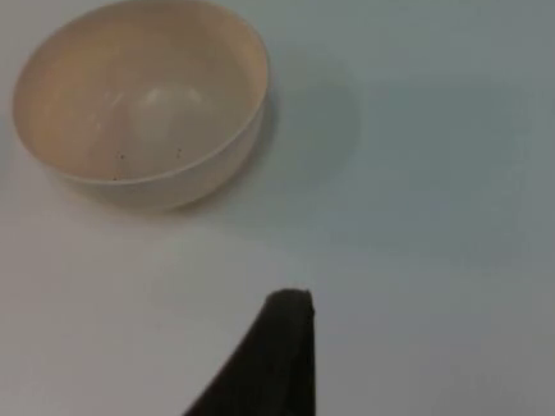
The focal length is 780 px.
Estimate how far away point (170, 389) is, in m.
0.396
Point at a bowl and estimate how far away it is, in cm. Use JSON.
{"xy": [141, 100], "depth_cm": 50.7}
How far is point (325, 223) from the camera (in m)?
0.456
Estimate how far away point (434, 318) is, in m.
0.414
